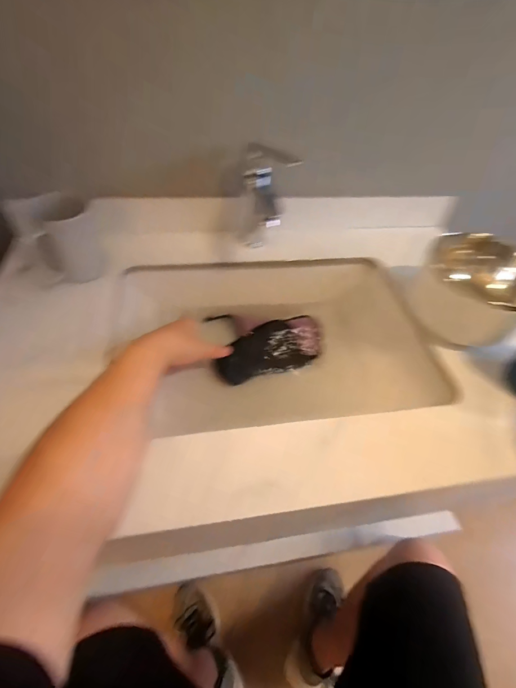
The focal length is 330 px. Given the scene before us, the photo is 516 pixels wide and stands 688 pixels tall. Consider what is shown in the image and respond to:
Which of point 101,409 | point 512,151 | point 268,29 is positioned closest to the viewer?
point 101,409

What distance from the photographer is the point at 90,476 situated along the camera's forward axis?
290 mm

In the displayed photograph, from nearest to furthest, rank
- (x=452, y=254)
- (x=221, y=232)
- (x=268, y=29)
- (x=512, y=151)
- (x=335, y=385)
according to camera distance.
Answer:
(x=452, y=254) → (x=335, y=385) → (x=221, y=232) → (x=268, y=29) → (x=512, y=151)

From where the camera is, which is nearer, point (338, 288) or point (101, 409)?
point (101, 409)

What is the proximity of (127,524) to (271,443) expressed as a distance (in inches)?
6.20

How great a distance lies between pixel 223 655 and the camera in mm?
758

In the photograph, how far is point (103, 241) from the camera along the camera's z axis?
0.493m

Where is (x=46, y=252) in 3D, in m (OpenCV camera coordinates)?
(-0.292, -0.126, 0.455)

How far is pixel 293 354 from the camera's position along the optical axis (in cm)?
58.9

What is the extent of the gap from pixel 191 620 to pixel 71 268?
87.5cm

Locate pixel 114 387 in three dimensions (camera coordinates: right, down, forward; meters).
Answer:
(-0.153, 0.046, 0.350)

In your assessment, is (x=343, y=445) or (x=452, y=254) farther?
(x=452, y=254)

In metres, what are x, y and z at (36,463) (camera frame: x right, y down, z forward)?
(-0.177, 0.095, 0.264)

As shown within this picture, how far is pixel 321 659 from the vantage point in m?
0.730

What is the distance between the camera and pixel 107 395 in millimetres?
341

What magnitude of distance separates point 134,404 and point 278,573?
0.819 m

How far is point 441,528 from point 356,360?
0.459 m

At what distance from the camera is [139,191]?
90.1cm

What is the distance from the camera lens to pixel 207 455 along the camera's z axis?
0.346m

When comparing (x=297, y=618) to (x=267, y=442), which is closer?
(x=267, y=442)

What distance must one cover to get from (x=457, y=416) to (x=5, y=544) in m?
0.451

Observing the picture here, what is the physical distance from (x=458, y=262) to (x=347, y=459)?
12.54 inches

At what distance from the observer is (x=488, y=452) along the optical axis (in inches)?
14.52
